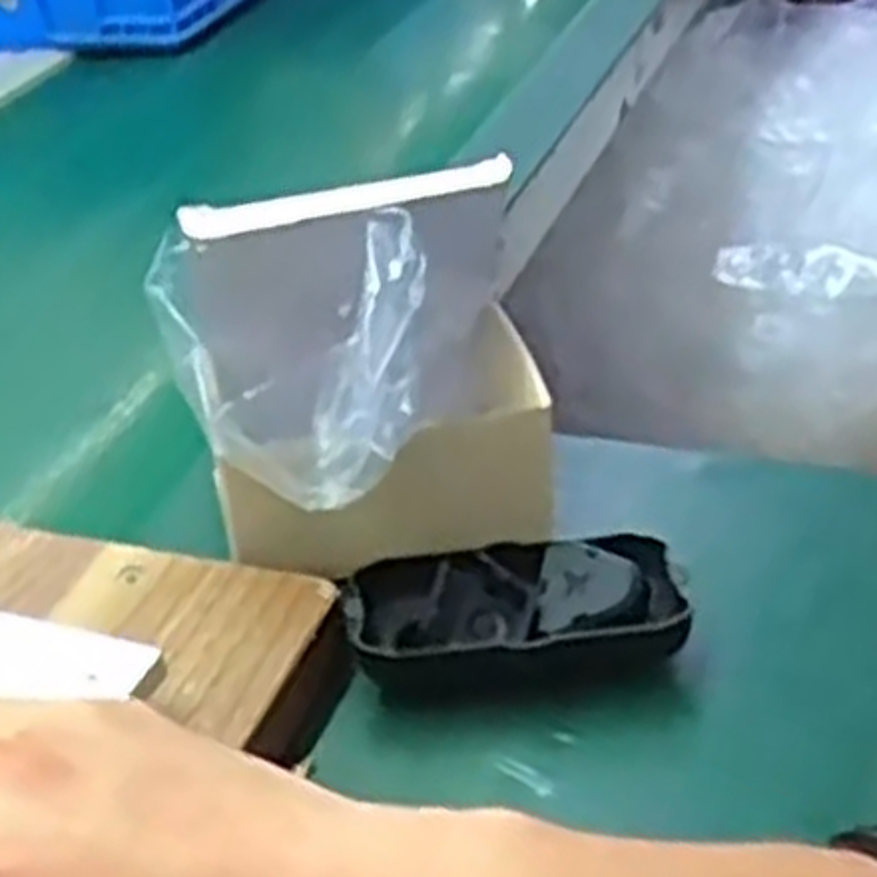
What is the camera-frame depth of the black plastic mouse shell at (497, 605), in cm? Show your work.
Edges: (348, 639), (682, 592)
True span across the view ~ 11.5 cm
Span in the image = sqrt((682 - 348)**2 + (639 - 592)**2) = 337 px
Focal length ~ 1450 px
Distance from the camera = focal length * true span / span in the image = 1450 * 11.5 / 337 = 49.5 cm
